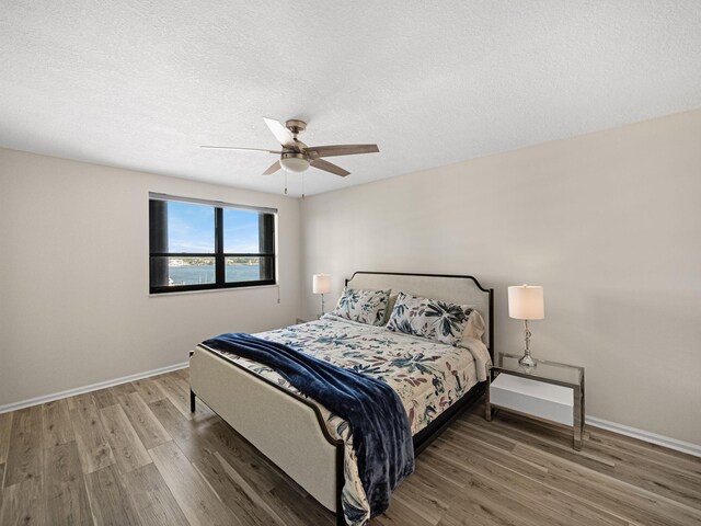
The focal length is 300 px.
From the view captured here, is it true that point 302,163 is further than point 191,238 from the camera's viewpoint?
No

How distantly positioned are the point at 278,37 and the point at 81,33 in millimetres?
925

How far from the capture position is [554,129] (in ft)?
8.15

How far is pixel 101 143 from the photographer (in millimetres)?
2672

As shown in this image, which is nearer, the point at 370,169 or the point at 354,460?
the point at 354,460

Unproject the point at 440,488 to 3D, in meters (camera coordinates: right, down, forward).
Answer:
(0.56, 1.39, 1.84)

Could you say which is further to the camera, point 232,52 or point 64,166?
point 64,166

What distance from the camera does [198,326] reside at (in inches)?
159

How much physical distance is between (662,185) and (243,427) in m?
3.55

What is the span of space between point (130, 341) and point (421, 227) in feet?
12.0

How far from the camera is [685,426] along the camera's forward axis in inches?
85.9

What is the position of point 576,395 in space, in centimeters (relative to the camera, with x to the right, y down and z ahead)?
(165, 96, 218)

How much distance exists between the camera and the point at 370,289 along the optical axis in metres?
3.98

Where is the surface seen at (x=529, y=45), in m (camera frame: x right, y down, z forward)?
(0.90, -1.10, 1.51)

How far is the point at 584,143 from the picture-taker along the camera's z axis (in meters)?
2.56

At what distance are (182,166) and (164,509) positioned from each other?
3077mm

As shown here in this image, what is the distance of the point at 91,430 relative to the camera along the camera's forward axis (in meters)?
2.47

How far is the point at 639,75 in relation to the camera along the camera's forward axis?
1.75m

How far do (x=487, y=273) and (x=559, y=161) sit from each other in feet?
3.91

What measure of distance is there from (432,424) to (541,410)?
0.89 m

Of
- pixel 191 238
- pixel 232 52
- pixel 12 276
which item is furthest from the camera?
pixel 191 238

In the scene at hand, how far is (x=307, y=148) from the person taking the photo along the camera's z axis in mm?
2127

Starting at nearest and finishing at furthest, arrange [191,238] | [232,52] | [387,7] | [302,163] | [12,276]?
[387,7], [232,52], [302,163], [12,276], [191,238]
